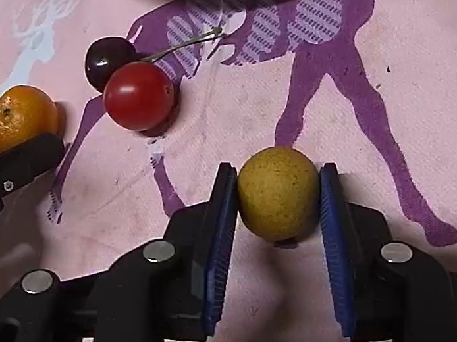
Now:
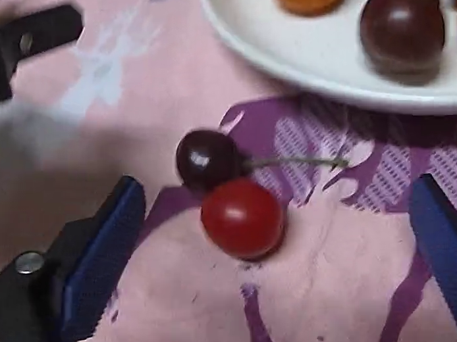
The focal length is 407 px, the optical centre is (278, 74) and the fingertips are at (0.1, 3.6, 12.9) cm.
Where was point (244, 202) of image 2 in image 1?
[133, 78]
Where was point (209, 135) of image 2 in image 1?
[108, 41]
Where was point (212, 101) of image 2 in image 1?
[119, 26]
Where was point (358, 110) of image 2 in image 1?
out of view
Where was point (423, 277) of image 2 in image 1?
[300, 107]
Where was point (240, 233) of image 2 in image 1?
[134, 106]
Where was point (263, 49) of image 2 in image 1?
out of view
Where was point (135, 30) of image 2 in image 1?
out of view
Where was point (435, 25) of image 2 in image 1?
out of view
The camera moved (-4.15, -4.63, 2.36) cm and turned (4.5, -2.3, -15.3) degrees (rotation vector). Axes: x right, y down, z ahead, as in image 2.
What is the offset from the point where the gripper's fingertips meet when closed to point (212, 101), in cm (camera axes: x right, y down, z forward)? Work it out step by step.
Same point in image 1: (119, 26)
Lens distortion: too large to triangulate
Depth ≈ 20.2 cm
Right of the camera = (x - centre x) · depth / focal length = (212 - 278) · 20.2 / 407 = -3.3 cm
Down from the camera = (y - centre y) · depth / focal length = (101 - 74) · 20.2 / 407 = 1.3 cm
From the fingertips = (right, down, depth) - fingertips = (-3.3, 1.3, 20.2) - (0.1, 3.6, 12.9) = (-3.4, -2.3, 7.3) cm
Between the fingers? no
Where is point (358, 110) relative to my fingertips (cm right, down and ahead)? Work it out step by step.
Same point in image 1: out of view, so can't triangulate
Depth ≈ 17.9 cm
Right of the camera = (x - centre x) · depth / focal length = (358 - 278) · 17.9 / 407 = 3.5 cm
Down from the camera = (y - centre y) · depth / focal length = (110 - 74) · 17.9 / 407 = 1.6 cm
From the fingertips = (right, down, depth) - fingertips = (3.5, 1.6, 17.9) - (0.1, 3.6, 12.9) = (3.4, -2.0, 5.0) cm
Between the fingers? no
